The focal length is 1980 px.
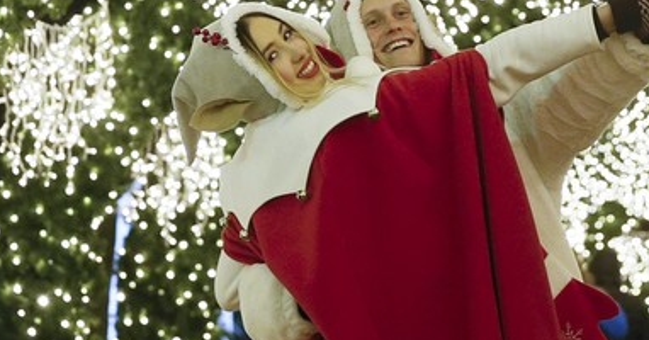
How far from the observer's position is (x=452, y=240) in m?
3.99

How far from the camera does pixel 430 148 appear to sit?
4.03 metres

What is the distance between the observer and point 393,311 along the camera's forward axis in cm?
395

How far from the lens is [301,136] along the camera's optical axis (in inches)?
161

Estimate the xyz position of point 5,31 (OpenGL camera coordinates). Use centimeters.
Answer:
(-126, 55, -779)

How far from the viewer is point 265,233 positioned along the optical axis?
13.5ft

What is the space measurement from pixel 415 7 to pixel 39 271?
4327 millimetres

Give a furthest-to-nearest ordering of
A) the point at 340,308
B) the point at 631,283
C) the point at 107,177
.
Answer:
the point at 631,283 → the point at 107,177 → the point at 340,308

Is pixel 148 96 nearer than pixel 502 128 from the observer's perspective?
No

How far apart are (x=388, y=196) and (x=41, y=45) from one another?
15.0 ft

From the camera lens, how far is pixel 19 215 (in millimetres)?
8457

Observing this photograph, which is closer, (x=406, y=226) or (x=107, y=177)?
(x=406, y=226)

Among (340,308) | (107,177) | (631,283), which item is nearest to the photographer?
(340,308)

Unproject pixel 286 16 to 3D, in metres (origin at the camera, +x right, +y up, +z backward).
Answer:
(-0.08, 0.33, -4.24)

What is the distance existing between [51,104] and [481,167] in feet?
16.1

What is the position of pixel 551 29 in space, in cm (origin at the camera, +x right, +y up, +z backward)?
(46, 29, -403)

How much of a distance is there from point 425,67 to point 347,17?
1.26 ft

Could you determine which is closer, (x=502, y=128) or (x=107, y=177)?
(x=502, y=128)

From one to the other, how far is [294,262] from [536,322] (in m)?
0.50

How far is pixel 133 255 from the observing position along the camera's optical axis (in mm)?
10129

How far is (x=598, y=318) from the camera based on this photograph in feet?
14.3

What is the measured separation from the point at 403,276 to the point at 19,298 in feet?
15.4

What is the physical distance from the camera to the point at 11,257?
8372 millimetres
